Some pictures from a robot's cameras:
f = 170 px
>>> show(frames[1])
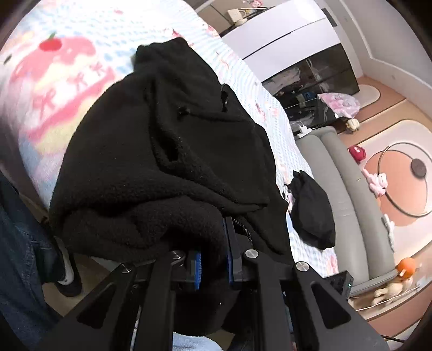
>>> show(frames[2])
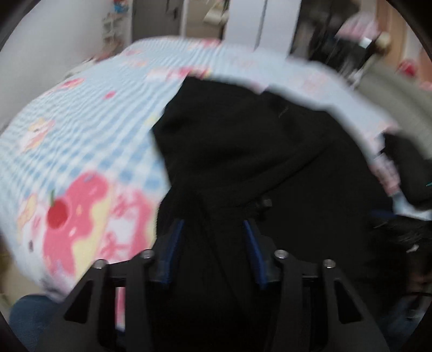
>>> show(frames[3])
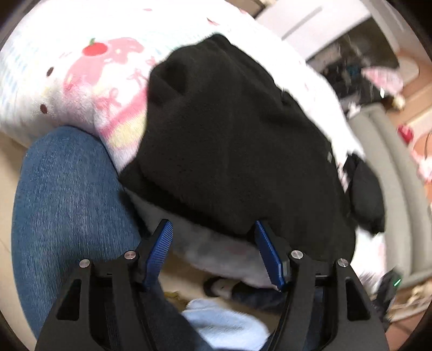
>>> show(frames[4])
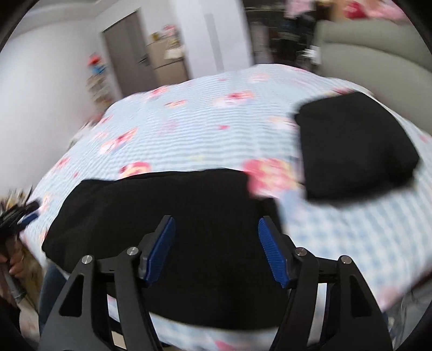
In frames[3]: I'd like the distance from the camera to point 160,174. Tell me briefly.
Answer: Roughly 0.098 m from the viewpoint.
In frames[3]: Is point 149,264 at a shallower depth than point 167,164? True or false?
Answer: True
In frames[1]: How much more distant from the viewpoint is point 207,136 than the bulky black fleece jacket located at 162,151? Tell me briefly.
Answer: Just about 0.072 m.
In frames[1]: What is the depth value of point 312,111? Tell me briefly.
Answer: The depth is 1.939 m.
